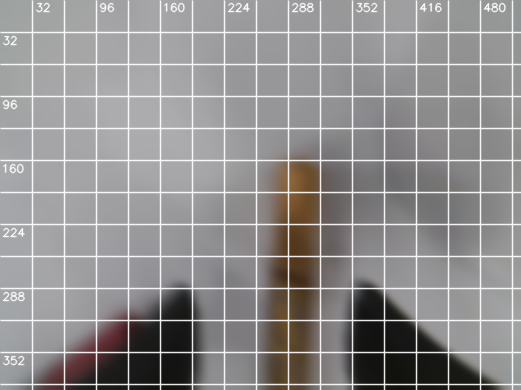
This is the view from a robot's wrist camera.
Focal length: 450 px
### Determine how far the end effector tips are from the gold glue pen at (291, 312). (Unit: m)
0.019 meters

